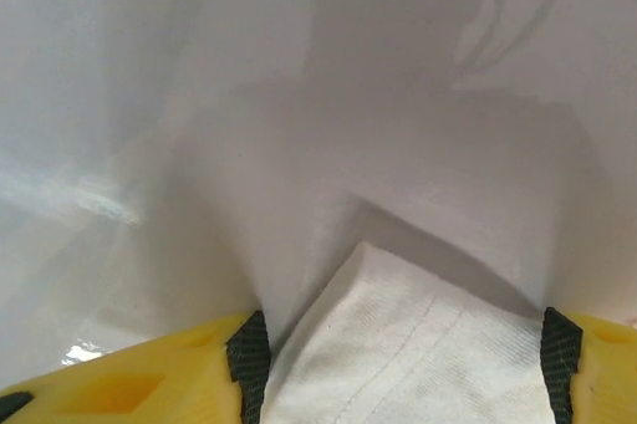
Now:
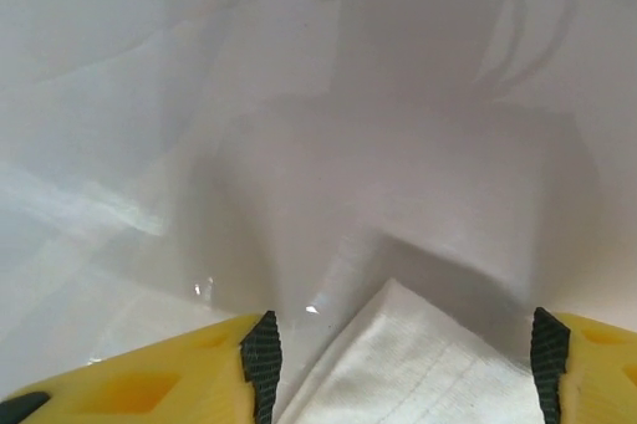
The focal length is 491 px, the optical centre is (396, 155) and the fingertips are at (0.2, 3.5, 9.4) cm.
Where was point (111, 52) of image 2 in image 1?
out of view
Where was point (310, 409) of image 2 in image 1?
[284, 392]
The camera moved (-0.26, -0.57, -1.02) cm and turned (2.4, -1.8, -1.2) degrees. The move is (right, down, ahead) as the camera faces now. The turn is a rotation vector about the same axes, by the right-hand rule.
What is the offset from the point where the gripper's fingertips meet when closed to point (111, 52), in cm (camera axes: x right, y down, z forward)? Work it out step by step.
In image 1: out of view, so can't triangulate
Depth by eye ≈ 8.3 cm
Right of the camera = (x - centre x) · depth / focal length = (111 - 396) · 8.3 / 491 = -4.8 cm
Down from the camera = (y - centre y) · depth / focal length = (52 - 155) · 8.3 / 491 = -1.7 cm
From the fingertips = (right, down, depth) - fingertips = (-4.8, -1.7, 8.3) - (0.2, 3.5, 9.4) = (-5.0, -5.2, -1.1) cm
Between the fingers? no
